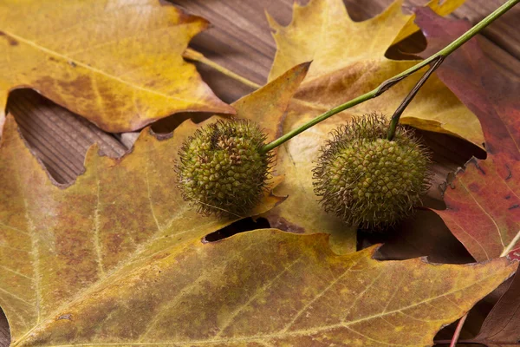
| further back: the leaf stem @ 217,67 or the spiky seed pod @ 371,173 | the leaf stem |
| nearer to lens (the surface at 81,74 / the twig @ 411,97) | the twig @ 411,97 |
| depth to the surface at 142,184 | 9.7 inches |
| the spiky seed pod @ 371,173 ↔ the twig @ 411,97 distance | 0.8 inches |
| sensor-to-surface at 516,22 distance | 11.2 inches |
